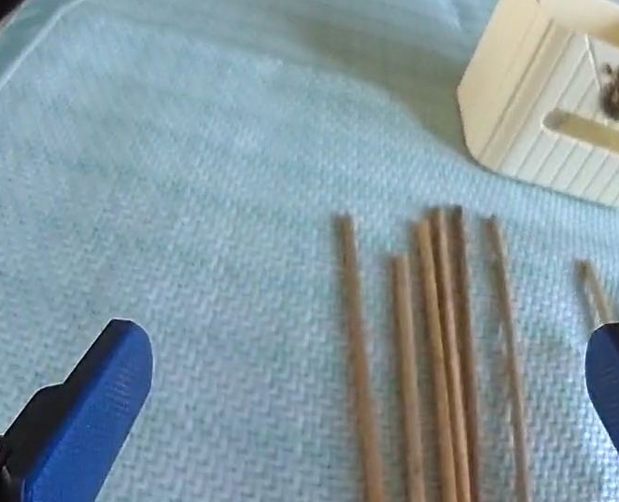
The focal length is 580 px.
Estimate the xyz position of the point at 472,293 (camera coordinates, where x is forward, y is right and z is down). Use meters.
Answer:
(0.323, 0.093, 0.026)

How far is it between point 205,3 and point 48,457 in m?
0.474

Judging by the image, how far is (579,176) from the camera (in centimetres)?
39.8

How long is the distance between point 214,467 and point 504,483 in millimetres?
130

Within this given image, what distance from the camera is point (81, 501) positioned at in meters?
0.084

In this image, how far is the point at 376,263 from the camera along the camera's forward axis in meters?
0.320

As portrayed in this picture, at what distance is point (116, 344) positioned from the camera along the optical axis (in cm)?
10.4

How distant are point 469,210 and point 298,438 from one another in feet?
0.673

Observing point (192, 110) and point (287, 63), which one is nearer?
point (192, 110)

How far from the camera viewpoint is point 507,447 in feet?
0.842

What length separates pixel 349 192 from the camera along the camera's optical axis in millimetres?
354

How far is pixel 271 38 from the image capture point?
45.8 cm

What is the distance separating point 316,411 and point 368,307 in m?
0.069

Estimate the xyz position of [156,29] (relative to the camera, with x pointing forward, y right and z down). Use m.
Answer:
(0.415, -0.122, -0.168)

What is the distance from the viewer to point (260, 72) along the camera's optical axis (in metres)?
0.418

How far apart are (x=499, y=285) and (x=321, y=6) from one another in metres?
0.341

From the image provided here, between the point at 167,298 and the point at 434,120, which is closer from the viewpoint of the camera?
the point at 167,298

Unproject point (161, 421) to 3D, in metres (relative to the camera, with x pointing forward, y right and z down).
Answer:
(0.228, -0.061, 0.072)

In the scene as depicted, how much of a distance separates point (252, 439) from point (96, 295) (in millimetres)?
98

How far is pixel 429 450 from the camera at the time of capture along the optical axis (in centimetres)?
24.7

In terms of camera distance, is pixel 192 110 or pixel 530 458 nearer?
pixel 530 458

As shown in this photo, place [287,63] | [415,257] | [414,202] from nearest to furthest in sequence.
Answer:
[415,257]
[414,202]
[287,63]

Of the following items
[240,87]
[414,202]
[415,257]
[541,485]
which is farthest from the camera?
[240,87]
